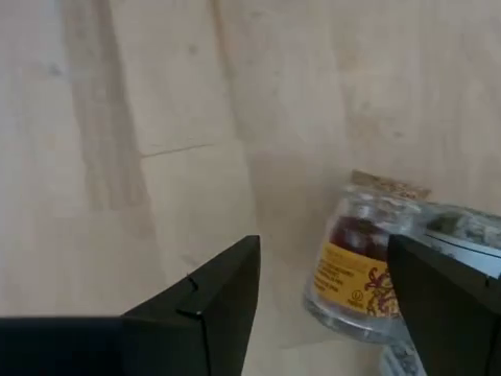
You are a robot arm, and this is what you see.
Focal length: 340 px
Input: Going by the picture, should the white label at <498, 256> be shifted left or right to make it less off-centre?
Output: left
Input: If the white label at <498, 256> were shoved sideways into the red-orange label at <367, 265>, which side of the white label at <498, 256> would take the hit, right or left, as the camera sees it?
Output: left
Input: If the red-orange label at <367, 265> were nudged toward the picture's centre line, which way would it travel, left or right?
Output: left
